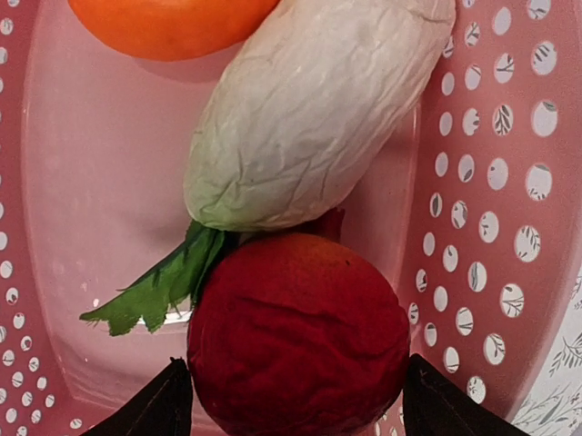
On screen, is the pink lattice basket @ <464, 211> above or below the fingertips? above
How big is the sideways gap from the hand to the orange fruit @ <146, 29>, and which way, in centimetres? left 4.2 centimetres
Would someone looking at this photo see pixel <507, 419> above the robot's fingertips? no
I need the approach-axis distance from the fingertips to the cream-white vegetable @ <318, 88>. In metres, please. 0.015 metres
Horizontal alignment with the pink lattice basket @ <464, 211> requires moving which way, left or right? right
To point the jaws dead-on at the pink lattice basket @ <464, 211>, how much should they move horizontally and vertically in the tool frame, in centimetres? right 5.3 centimetres / up 5.1 centimetres
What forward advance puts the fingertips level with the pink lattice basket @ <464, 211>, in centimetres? 1.7 centimetres
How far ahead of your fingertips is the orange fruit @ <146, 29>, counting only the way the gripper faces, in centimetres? 2.3 centimetres
